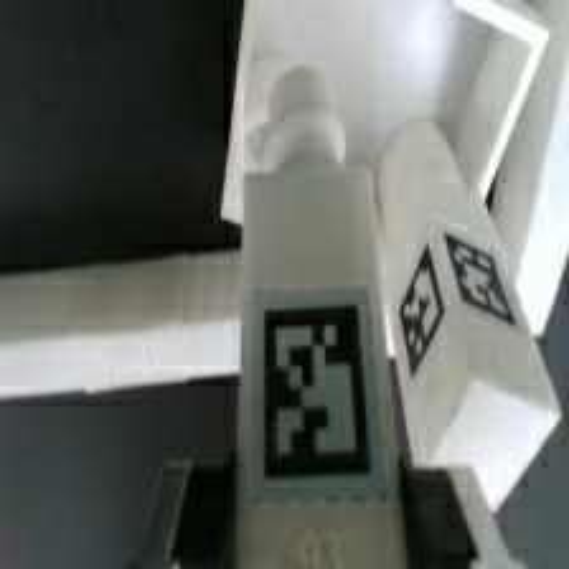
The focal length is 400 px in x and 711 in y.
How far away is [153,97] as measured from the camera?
6.96 inches

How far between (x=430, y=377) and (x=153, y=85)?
13.1 cm

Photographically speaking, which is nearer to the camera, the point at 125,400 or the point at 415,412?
the point at 415,412

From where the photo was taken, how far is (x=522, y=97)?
162mm

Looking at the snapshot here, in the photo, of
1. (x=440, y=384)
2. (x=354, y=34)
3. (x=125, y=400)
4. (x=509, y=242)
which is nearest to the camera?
(x=440, y=384)

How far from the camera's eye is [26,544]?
31.7 centimetres

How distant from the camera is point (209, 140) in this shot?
18.5 centimetres

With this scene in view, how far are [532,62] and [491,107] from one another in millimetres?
18

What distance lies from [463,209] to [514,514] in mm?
214

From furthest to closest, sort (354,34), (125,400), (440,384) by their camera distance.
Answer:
(125,400)
(354,34)
(440,384)

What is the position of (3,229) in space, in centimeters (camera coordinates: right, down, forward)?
(-14.2, -1.4, 20.1)

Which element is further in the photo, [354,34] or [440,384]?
[354,34]

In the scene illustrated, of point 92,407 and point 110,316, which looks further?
point 92,407

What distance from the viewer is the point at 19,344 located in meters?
0.189

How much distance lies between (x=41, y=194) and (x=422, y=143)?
0.180 meters

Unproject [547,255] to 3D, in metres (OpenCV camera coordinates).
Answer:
(0.117, -0.006, 0.182)

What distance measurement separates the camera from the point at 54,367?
0.637 feet

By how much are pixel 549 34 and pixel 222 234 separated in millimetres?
149

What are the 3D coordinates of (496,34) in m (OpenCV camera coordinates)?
(0.087, -0.058, 0.168)

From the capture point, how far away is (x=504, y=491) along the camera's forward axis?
5.42 inches

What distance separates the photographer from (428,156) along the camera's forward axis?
6.97 inches

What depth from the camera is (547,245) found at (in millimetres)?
179

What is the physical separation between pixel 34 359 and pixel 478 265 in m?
0.198
